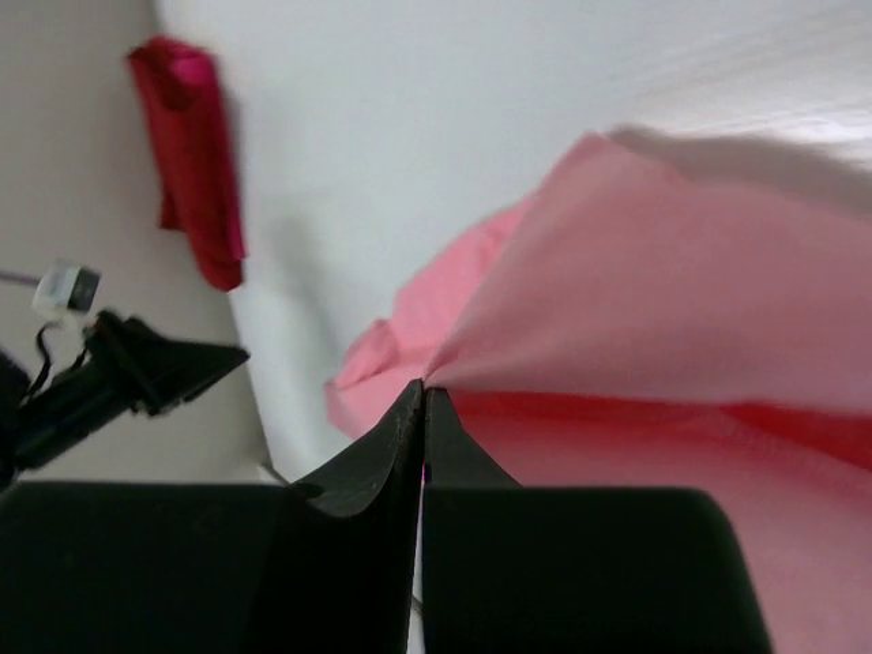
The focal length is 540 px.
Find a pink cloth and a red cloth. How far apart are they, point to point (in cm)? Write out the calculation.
Pink cloth: at (664, 330), depth ≈ 21.2 cm
Red cloth: at (173, 74), depth ≈ 58.5 cm
Difference across the image ≈ 47.8 cm
Depth difference = 58.5 − 21.2 = 37.3 cm
Distance = √(difference across the image² + depth difference²) = √(47.8² + 37.3²) = 60.6 cm
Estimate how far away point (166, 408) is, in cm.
46.1
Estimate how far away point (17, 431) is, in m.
0.443
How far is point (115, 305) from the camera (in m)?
0.766
